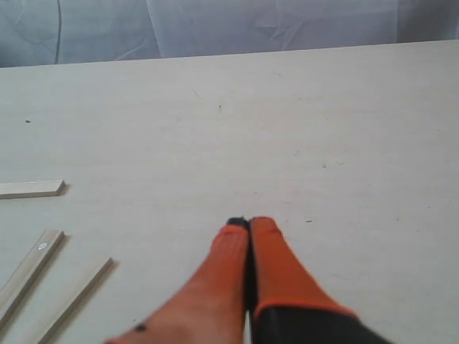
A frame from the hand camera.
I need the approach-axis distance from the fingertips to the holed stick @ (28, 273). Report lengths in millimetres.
171 millimetres

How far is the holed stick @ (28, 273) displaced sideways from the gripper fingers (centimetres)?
18.5 centimetres left

